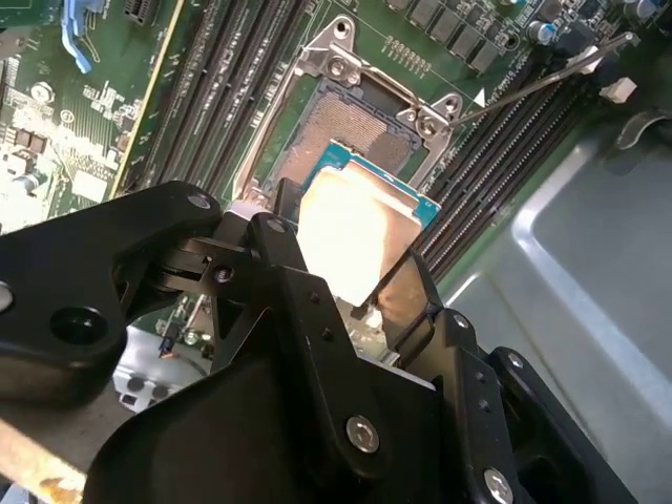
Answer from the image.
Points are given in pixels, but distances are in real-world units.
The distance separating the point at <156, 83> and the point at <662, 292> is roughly one hundred eighty-five millimetres.
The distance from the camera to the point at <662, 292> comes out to one hundred thirty-six millimetres.
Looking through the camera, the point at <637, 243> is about one hundred fifty-one millimetres away.
